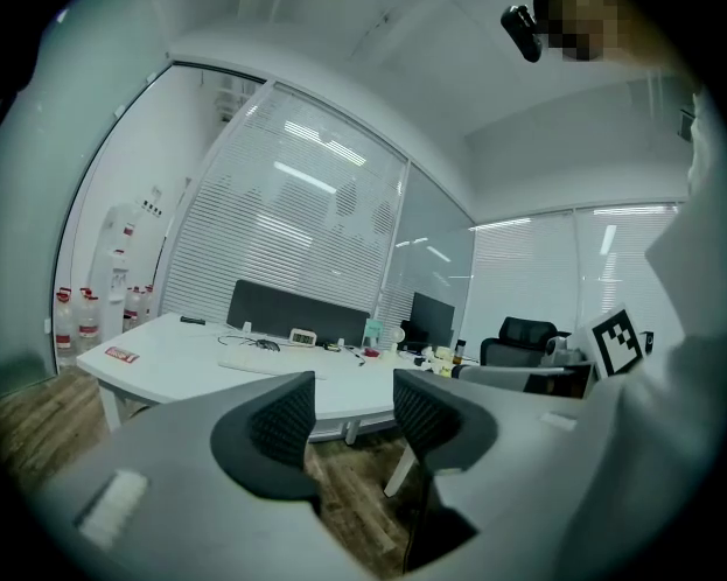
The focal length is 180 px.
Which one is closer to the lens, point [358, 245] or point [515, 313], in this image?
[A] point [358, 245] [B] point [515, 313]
[A] point [358, 245]

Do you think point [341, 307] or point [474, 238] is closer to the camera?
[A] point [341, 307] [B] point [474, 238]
[A] point [341, 307]

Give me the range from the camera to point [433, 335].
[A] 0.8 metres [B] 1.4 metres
[B] 1.4 metres

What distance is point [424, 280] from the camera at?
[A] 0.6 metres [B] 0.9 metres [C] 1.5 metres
[C] 1.5 metres

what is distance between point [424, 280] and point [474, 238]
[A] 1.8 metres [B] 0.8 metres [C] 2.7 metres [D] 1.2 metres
[D] 1.2 metres

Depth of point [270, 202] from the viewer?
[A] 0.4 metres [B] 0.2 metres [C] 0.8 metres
[C] 0.8 metres

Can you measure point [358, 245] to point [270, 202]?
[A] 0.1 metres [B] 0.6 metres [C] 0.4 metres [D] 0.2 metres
[B] 0.6 metres

